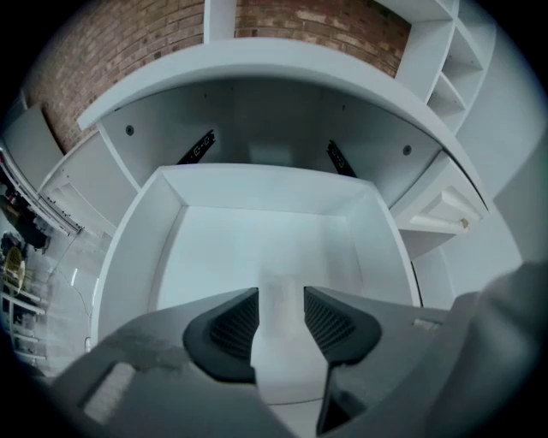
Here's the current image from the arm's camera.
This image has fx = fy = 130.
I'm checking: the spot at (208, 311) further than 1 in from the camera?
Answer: Yes.
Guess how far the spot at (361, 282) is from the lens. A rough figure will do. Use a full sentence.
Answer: The spot at (361, 282) lies at roughly 6 in from the camera.
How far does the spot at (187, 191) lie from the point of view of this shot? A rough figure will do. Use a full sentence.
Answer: The distance from the camera to the spot at (187, 191) is 7 in.
